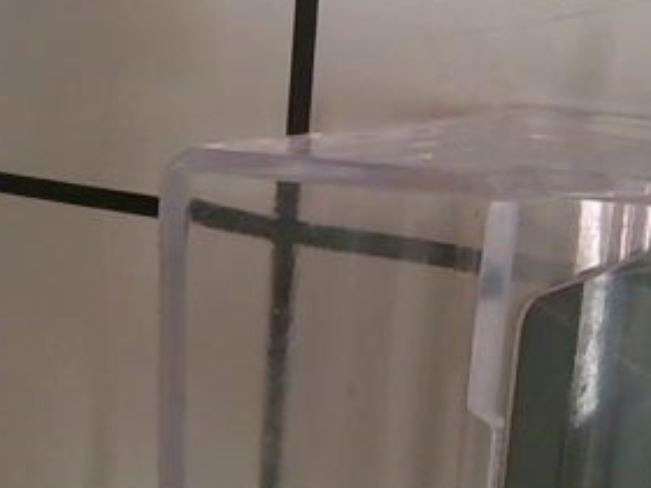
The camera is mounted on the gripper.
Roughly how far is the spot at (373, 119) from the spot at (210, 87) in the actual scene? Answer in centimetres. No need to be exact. 3
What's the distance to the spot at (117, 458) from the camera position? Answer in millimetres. 181
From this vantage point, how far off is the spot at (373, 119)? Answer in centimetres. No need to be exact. 15
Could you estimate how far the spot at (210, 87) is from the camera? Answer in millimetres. 157
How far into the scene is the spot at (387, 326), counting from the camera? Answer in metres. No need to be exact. 0.15
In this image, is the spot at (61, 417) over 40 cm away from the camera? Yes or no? no
